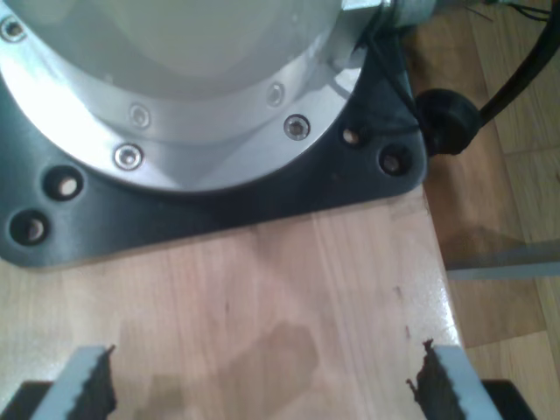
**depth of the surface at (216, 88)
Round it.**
approximately 10 cm

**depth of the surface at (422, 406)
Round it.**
approximately 13 cm

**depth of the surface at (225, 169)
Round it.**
approximately 16 cm

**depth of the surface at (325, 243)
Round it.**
approximately 19 cm

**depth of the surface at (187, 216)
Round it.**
approximately 16 cm

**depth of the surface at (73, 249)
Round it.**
approximately 17 cm

